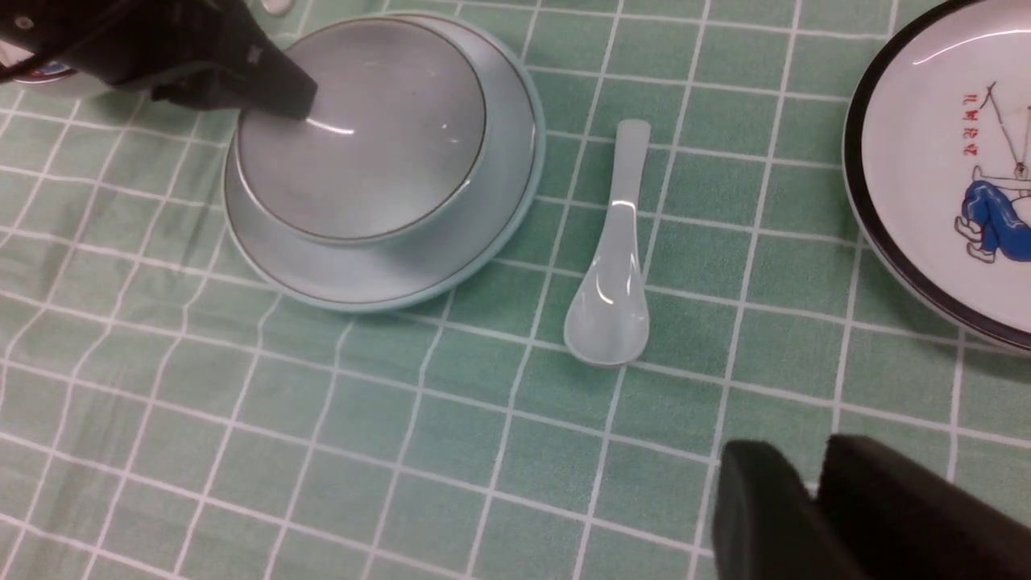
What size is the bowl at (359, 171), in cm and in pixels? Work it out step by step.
Physical span ≈ 12.6 cm
Edge pixels: (257, 204), (472, 59)
Apparent span = sqrt((472 - 257)^2 + (204 - 59)^2) = 259 px
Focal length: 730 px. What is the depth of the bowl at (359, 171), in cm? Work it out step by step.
Depth = focal length * physical span / apparent span = 730 * 12.6 / 259 = 35.5 cm
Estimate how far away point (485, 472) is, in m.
0.347
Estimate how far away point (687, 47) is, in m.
0.401
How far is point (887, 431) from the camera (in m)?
0.322
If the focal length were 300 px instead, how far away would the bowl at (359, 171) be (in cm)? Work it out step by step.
Depth = focal length * physical span / apparent span = 300 * 12.6 / 259 = 14.6 cm
